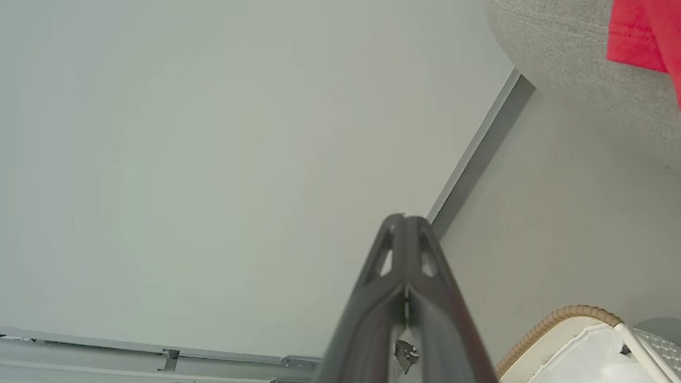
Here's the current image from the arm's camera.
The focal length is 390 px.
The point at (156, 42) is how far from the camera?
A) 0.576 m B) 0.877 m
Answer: A) 0.576 m
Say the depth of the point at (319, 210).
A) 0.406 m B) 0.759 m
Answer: B) 0.759 m
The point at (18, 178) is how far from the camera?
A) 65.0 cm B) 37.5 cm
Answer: A) 65.0 cm
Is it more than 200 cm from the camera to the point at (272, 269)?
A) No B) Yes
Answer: A) No
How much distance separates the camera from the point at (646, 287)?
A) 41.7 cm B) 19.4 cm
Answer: A) 41.7 cm
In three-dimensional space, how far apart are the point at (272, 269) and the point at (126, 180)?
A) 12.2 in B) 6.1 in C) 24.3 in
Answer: A) 12.2 in
